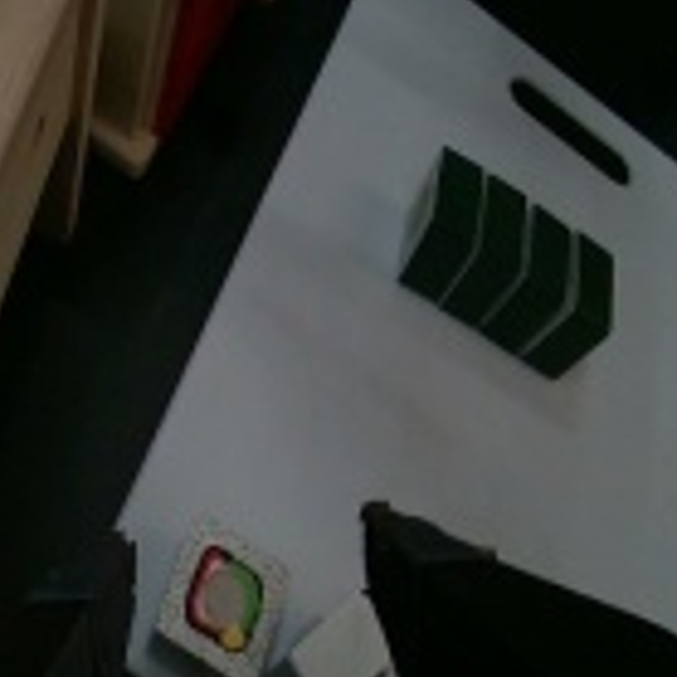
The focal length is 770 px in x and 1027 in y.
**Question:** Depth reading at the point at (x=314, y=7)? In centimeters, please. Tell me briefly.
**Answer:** 40.2 centimeters or so.

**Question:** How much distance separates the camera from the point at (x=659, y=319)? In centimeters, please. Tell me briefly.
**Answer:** 40.7 centimeters from the camera.

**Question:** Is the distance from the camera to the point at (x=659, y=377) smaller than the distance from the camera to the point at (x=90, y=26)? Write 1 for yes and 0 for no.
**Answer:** 0

